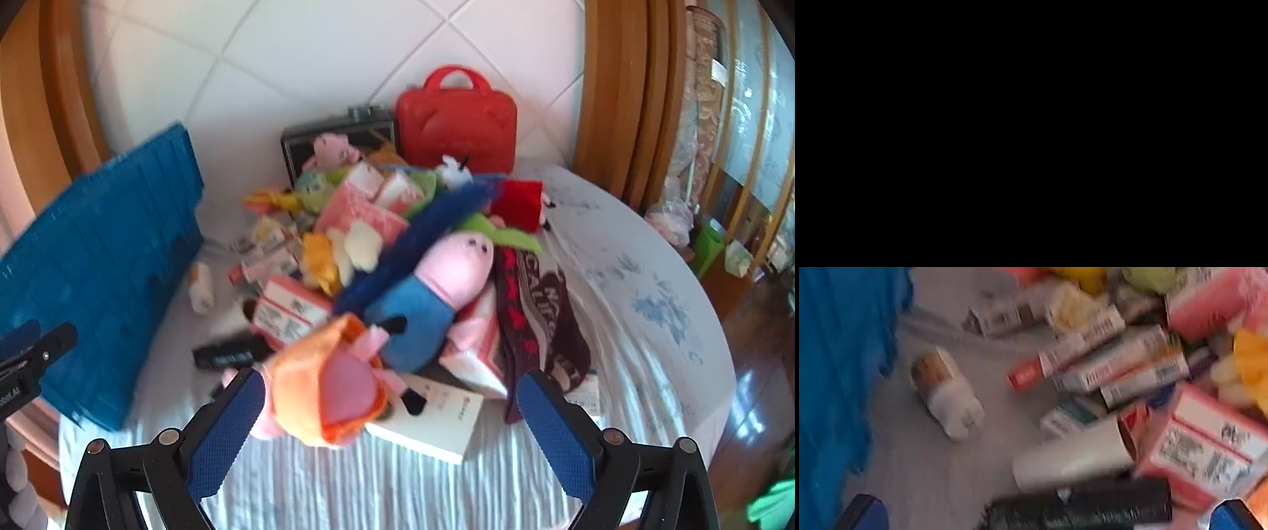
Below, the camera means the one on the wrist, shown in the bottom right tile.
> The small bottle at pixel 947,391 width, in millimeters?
54mm
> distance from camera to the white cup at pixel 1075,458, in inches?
15in
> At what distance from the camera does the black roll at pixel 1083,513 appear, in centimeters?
35cm
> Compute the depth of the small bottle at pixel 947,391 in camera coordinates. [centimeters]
46cm
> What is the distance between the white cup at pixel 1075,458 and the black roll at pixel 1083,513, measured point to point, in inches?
2in
